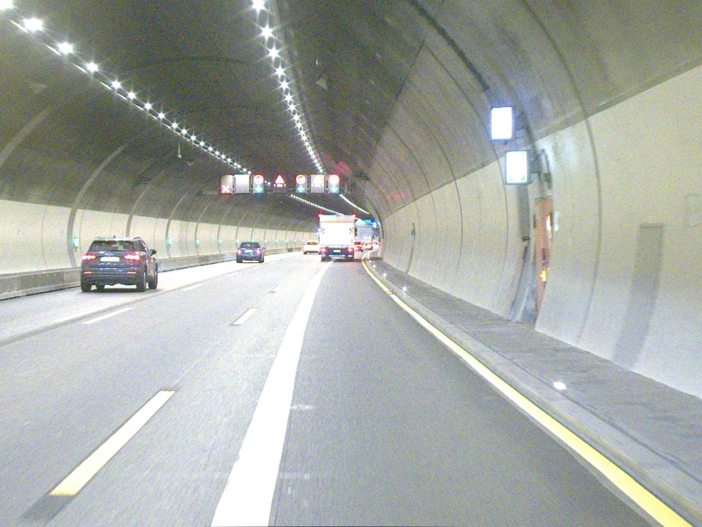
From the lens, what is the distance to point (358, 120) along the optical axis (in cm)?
6234

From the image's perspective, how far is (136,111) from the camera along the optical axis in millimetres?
66347

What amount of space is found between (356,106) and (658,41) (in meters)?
42.2

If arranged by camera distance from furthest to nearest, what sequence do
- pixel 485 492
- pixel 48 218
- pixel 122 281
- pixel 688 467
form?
pixel 48 218 > pixel 122 281 > pixel 688 467 > pixel 485 492

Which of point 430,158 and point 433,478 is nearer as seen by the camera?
point 433,478

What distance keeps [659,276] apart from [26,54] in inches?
1259

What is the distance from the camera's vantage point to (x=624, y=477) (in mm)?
10148

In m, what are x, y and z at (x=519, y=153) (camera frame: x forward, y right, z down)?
(28.11, 3.15, -2.04)

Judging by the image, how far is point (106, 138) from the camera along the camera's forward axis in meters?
68.0

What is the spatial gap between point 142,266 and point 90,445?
1196 inches

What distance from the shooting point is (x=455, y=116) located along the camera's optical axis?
3473cm

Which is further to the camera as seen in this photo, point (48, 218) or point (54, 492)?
point (48, 218)

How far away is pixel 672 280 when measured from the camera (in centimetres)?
1584

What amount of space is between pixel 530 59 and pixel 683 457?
1291 cm

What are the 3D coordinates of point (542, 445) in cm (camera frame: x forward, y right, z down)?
(1144, 145, 137)

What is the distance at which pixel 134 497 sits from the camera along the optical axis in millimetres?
8587

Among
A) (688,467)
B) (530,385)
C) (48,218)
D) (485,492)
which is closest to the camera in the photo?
(485,492)

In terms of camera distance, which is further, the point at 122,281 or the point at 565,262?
the point at 122,281

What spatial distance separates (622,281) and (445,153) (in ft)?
79.4

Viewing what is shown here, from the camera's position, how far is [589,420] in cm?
1271

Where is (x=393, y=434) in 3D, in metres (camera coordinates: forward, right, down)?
(12.10, 0.34, 1.36)

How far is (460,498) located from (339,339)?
14301 mm

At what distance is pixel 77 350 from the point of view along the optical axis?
1897 centimetres
